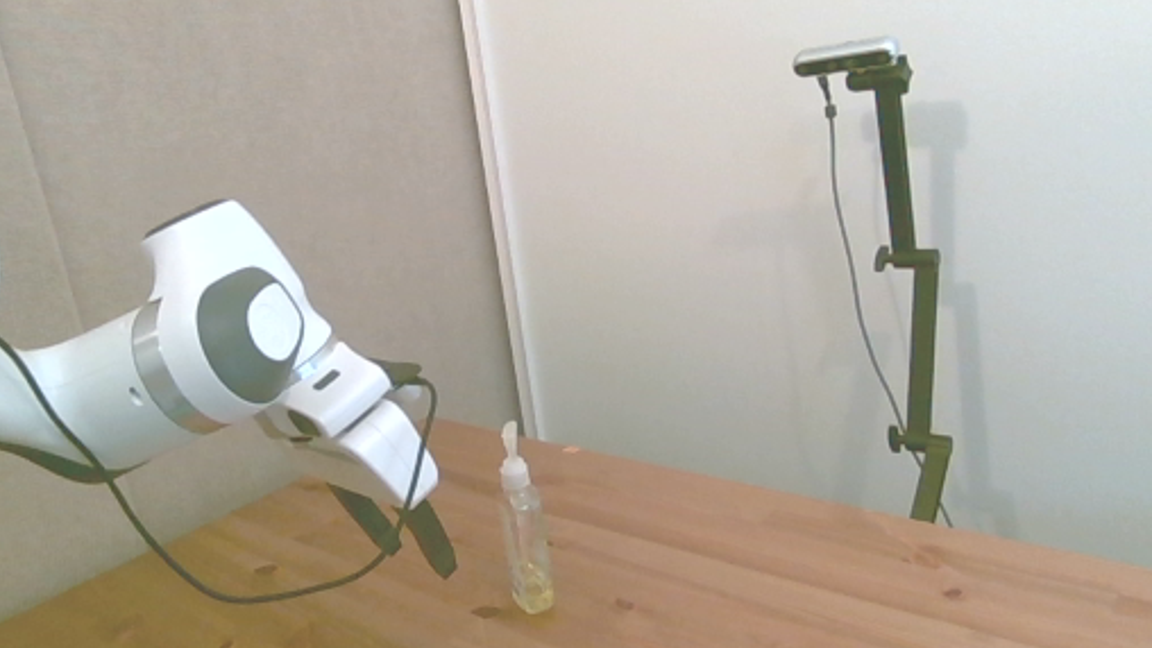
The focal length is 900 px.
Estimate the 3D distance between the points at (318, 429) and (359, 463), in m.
0.051
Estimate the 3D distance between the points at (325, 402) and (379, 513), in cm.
19.2
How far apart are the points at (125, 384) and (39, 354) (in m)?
0.107
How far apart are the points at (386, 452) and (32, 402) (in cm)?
23.9
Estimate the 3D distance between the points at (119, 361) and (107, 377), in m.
0.015
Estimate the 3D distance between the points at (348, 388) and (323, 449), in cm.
9.7
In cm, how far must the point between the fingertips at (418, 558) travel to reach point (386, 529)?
4.5
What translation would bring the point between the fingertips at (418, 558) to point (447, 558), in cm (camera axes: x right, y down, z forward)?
3.1, -1.0, -3.9
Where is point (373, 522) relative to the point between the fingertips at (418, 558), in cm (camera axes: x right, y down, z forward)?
-4.2, -2.8, 1.4
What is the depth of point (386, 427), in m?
0.656
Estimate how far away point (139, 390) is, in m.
0.560
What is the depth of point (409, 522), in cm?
71.0
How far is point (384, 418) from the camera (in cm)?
66.0
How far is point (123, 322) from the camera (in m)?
0.583
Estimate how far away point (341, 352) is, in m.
0.692
